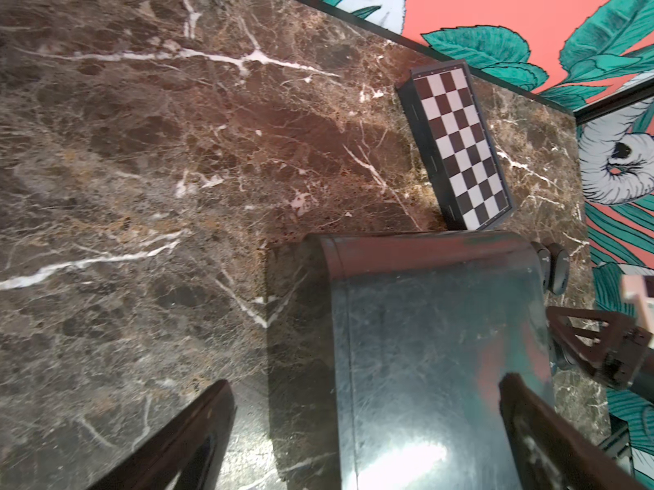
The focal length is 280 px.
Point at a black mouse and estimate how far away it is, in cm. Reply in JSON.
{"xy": [559, 256], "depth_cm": 52.7}
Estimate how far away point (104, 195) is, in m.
0.24
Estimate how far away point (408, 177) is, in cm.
40.9
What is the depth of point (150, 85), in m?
0.27
